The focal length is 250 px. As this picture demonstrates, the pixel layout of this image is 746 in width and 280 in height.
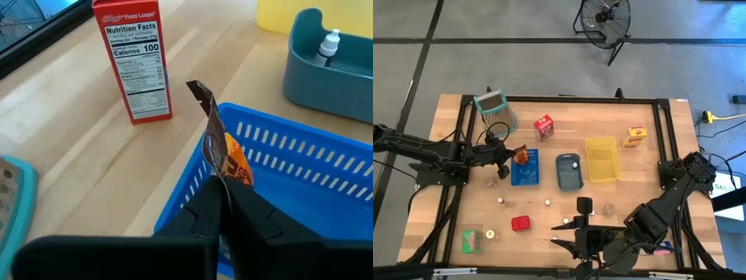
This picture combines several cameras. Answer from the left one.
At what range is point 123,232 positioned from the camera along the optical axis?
7.88 inches

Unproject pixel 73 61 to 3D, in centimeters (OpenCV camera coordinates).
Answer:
(-14.4, -9.9, 32.8)

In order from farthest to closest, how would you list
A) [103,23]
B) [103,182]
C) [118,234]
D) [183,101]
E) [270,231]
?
1. [183,101]
2. [103,182]
3. [118,234]
4. [103,23]
5. [270,231]

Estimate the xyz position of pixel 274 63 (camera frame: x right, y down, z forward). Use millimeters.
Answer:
(111, -96, 315)

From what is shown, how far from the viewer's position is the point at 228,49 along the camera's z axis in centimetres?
33.4

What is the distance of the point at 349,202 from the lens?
19.9 centimetres

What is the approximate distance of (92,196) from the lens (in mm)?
220

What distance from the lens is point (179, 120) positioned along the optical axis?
0.870 ft

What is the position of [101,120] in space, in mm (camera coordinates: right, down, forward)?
(-88, -20, 269)

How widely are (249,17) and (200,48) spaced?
10.8 cm

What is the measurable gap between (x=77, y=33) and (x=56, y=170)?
0.23 meters

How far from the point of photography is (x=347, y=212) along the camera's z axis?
20.0 cm

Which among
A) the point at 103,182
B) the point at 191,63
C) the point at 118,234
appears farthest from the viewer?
the point at 191,63

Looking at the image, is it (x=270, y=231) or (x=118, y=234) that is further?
(x=118, y=234)

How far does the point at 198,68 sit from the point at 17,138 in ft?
0.69

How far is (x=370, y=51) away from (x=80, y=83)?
1.081 feet

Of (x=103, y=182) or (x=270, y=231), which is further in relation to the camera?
(x=103, y=182)

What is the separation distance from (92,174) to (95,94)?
0.345ft

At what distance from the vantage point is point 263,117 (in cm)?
18.9

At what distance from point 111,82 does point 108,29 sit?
0.432ft

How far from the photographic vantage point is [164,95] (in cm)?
23.7

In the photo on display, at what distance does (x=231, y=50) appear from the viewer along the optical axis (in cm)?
33.3

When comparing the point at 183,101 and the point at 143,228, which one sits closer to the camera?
the point at 143,228
